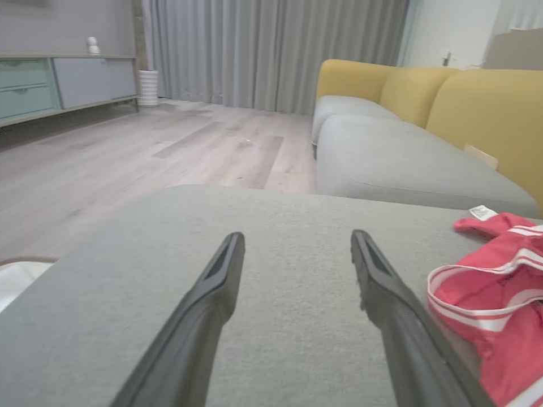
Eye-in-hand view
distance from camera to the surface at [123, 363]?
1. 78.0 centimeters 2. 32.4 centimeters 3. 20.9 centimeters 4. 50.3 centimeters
3
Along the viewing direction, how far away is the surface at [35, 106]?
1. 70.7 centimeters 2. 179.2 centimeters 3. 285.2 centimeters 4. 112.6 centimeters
2
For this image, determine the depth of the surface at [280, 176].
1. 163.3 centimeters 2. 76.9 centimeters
1
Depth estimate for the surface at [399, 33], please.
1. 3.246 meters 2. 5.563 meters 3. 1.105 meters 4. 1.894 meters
1
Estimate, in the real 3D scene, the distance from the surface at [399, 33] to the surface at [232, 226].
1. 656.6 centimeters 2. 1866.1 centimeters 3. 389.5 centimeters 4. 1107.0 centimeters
3
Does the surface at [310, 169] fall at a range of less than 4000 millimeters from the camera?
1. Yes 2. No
1
